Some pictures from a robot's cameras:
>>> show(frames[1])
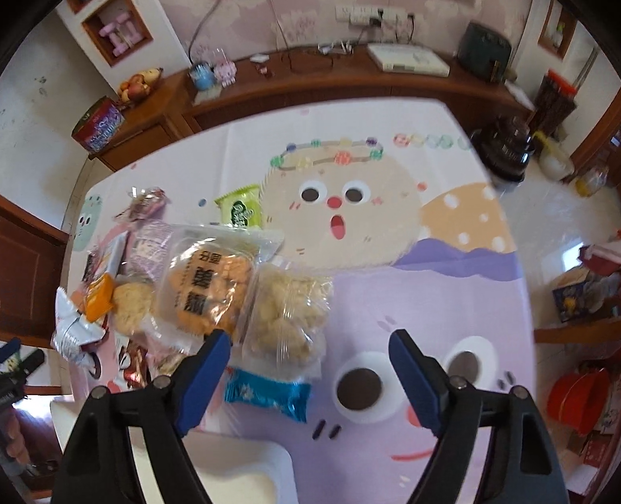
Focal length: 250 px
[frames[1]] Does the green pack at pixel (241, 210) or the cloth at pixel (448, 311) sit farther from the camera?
the green pack
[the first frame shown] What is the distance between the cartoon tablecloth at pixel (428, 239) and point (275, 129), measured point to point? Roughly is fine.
228mm
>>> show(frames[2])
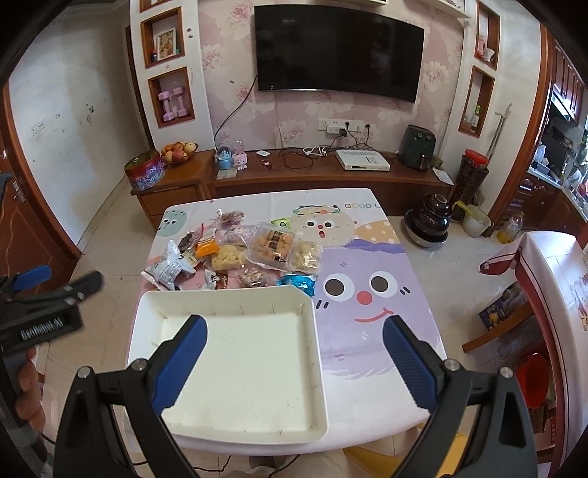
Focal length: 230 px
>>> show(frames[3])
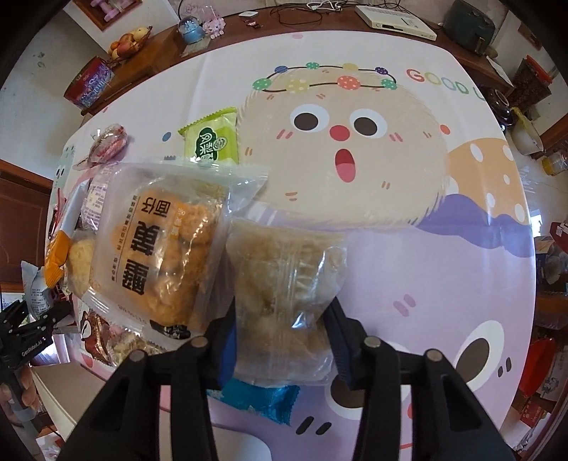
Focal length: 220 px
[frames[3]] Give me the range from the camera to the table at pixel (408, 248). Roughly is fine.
124mm
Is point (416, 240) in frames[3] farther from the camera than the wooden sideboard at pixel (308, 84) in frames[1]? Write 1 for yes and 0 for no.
0
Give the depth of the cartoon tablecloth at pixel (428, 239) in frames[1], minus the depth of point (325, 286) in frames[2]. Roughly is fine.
-241mm
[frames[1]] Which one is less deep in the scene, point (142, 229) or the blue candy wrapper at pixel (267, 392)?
the blue candy wrapper at pixel (267, 392)
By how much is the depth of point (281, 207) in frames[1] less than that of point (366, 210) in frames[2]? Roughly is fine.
366mm
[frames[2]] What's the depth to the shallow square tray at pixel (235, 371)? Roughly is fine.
345mm
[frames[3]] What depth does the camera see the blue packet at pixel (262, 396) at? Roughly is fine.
105mm
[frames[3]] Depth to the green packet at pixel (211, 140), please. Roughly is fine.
135mm
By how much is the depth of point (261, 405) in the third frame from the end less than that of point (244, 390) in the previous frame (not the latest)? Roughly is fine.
158mm
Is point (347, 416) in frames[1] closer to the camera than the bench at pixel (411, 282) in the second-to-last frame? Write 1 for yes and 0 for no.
1
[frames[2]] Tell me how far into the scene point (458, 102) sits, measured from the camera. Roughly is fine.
1080mm
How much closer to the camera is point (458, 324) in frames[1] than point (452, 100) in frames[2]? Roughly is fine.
949mm
